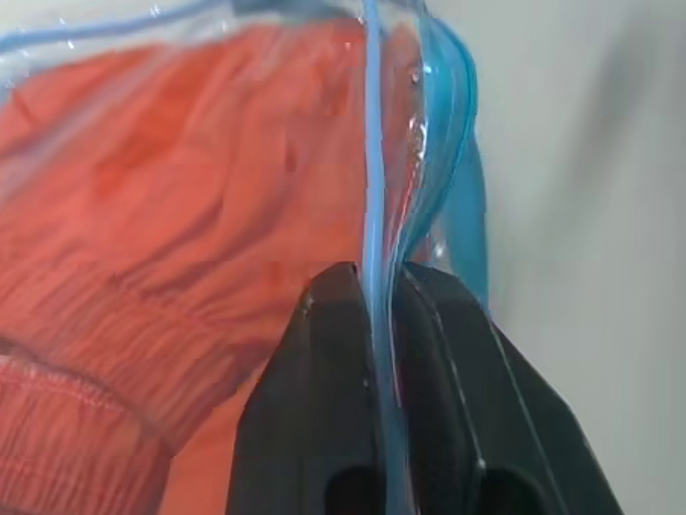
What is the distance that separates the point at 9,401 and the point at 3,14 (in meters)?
0.26

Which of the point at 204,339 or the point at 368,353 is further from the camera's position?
the point at 204,339

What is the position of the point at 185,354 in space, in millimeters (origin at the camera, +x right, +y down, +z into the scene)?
(-34, 21, 129)

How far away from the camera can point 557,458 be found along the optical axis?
0.199ft

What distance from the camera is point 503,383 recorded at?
0.216ft

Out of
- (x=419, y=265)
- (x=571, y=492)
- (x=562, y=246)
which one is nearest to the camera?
(x=571, y=492)

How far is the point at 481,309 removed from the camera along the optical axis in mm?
77

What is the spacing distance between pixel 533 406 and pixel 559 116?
167 mm

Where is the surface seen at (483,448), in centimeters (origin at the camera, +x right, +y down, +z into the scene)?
(1.4, 1.9, 6.0)

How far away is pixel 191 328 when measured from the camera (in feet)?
0.43

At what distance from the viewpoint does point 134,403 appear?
0.12 meters

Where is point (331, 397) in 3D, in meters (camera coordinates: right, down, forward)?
(-0.001, 0.015, 0.064)

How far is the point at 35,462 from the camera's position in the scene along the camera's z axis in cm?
11.9

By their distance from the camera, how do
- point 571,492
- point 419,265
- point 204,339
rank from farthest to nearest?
point 204,339 > point 419,265 > point 571,492

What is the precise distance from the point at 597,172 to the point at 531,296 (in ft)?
0.17

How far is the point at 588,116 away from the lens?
8.16 inches

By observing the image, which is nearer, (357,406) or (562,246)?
(357,406)

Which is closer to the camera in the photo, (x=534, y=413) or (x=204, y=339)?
(x=534, y=413)

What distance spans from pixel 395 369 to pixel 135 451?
0.07 m

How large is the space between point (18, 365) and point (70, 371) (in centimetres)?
1.3

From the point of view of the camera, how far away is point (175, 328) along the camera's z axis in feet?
0.43

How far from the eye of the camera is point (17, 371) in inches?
5.04

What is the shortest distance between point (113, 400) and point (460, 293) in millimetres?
82
